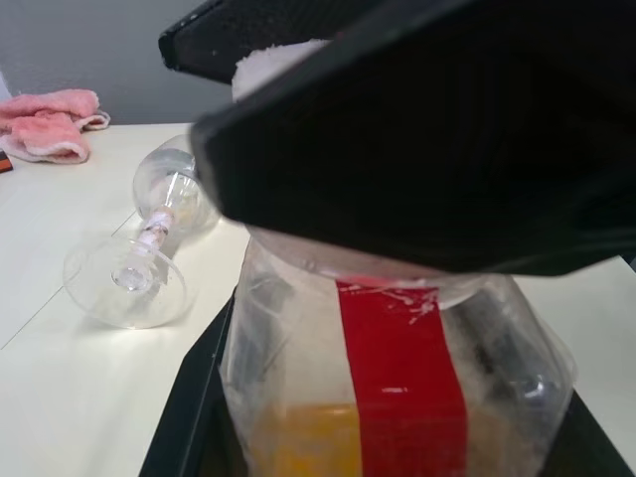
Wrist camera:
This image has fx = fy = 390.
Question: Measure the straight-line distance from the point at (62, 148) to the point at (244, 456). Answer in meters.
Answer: 0.569 meters.

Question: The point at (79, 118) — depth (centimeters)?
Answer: 60.6 centimeters.

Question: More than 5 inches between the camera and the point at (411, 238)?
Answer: No.

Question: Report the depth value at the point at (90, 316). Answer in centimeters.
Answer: 27.1 centimeters.

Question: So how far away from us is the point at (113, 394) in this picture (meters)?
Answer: 0.220 meters.

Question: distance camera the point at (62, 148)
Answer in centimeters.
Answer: 50.4 centimeters.

